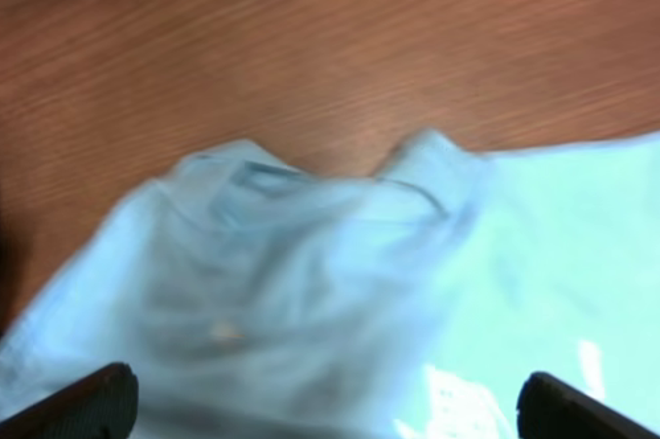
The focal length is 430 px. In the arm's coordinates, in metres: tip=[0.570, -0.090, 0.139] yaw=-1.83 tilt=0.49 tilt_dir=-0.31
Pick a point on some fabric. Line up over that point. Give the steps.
Fabric: at (333, 314)
Spot straight below the gripper: (320, 305)
Gap right in the picture ≈ 0.007 m
Gap up in the picture ≈ -0.004 m
Picture right, in the arm's axes = (cos(yaw), sin(yaw)) = (cos(-1.83), sin(-1.83)) = (-0.256, -0.967)
Picture up, in the arm's axes = (-sin(yaw), cos(yaw)) = (0.967, -0.256)
Move = gap right * picture right + gap up * picture up = 0.007 * (-0.256, -0.967) + (-0.004) * (0.967, -0.256) = (-0.006, -0.006) m
New position = tip + move = (0.570, -0.090) + (-0.006, -0.006) = (0.564, -0.096) m
Length of the move = sqrt((-0.006)^2 + (-0.006)^2) = 0.008 m
Already lined up (within 0.02 m)? 0.008 < 0.02, so yes
